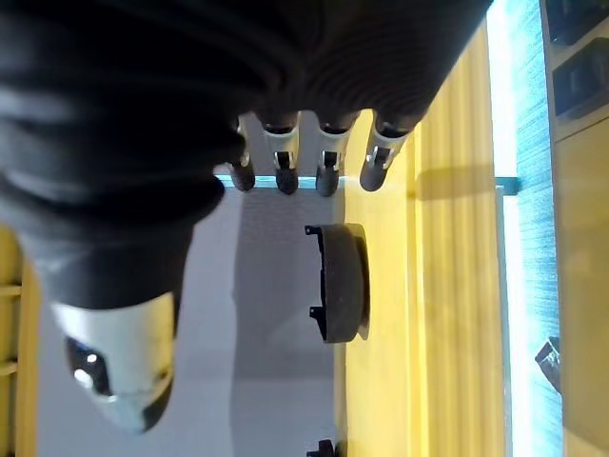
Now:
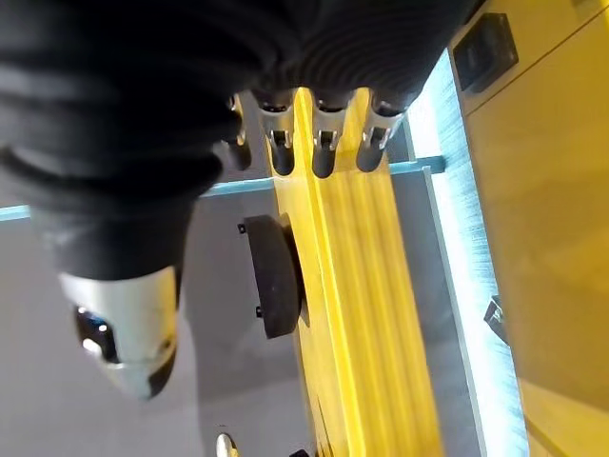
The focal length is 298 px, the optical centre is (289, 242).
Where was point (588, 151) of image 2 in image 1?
out of view
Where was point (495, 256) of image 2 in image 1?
[563, 298]
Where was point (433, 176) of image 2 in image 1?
[504, 198]
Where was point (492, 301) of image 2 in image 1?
[548, 342]
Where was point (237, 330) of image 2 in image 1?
[276, 321]
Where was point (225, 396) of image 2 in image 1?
[257, 380]
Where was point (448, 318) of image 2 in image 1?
hidden
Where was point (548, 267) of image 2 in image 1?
out of view
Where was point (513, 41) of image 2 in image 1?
out of view
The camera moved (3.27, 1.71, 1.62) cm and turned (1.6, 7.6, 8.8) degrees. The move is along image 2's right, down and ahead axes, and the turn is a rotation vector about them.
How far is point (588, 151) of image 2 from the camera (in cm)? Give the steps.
Match in image 1: out of view, so can't triangulate
Estimated depth ≈ 43.6 cm
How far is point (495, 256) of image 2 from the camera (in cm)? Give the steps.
Match in image 1: (563, 298)
Lens distortion: small
Without the rotation = (563, 298) rotated by (-1.6, -7.6, -8.8) degrees = (504, 265)
Disparity in x = 504 − 495 = 9 px, too small to triangulate
Estimated depth ≈ 66.3 cm
